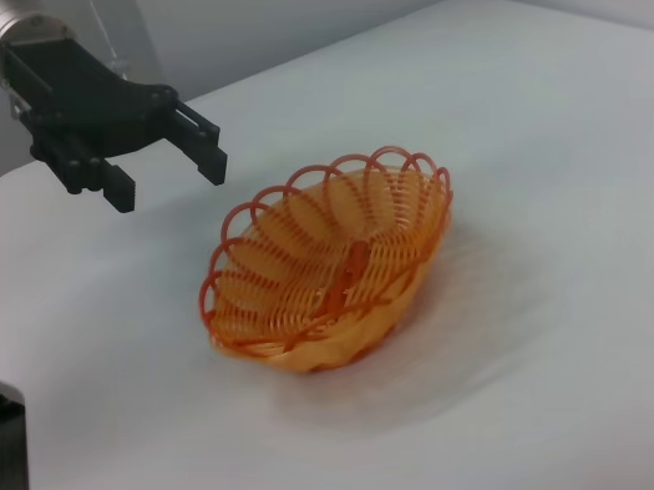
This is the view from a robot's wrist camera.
Query: Please report the distance between the lens and the point at (389, 432). Answer in a sentence.
Result: In camera coordinates, the point at (389, 432) has a depth of 34.6 cm.
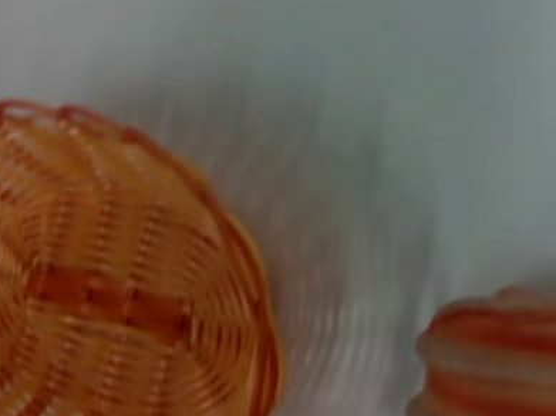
Query: Please report the distance between the lens and the basket at (67, 303). Answer in a sentence.
Result: In camera coordinates, the basket at (67, 303) has a depth of 33.7 cm.
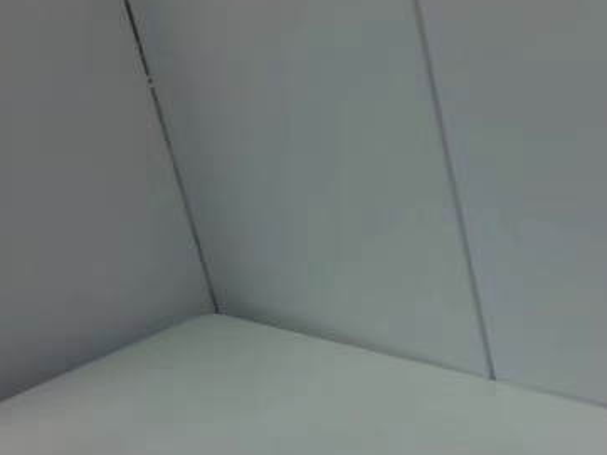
Query: Please report the distance between the lens and the point at (448, 323). Answer in a sentence.
Result: In camera coordinates, the point at (448, 323) has a depth of 69.8 cm.
